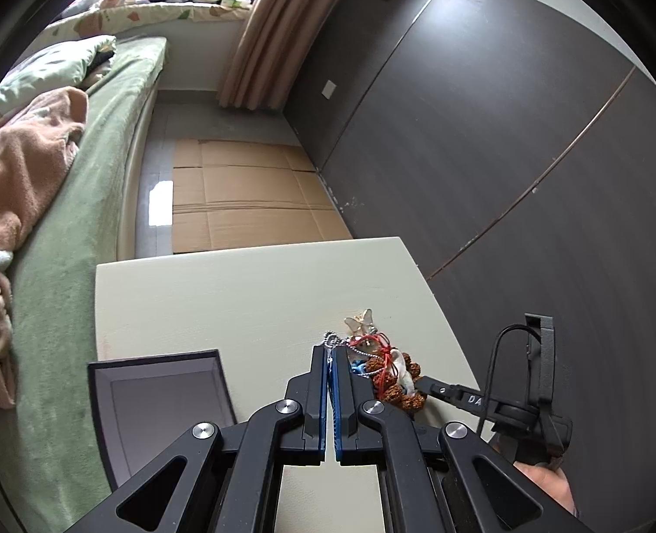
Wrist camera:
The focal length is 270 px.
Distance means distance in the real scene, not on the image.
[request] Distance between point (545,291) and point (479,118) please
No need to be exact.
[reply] It's about 499 mm.
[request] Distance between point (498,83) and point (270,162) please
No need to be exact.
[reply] It's about 1013 mm.
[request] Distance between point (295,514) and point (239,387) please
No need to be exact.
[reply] It's about 132 mm.
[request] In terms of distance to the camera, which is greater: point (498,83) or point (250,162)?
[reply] Point (250,162) is deeper.
